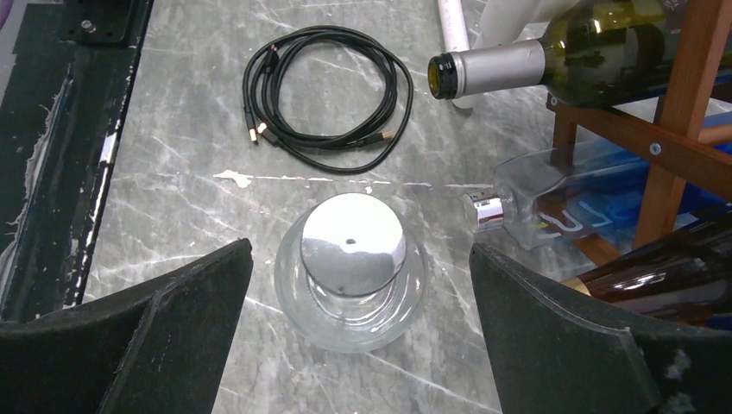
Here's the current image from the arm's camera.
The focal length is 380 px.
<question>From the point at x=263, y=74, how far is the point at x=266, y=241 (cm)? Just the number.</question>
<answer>18.4</answer>
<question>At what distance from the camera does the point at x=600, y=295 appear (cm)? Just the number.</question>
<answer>22.0</answer>
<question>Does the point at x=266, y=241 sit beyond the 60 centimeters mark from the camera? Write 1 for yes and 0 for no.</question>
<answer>0</answer>
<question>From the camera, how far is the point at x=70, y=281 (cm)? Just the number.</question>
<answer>33.8</answer>
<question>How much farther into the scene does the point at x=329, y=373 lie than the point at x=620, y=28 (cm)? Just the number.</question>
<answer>9.9</answer>
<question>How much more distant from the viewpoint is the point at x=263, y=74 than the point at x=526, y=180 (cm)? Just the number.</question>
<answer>11.8</answer>
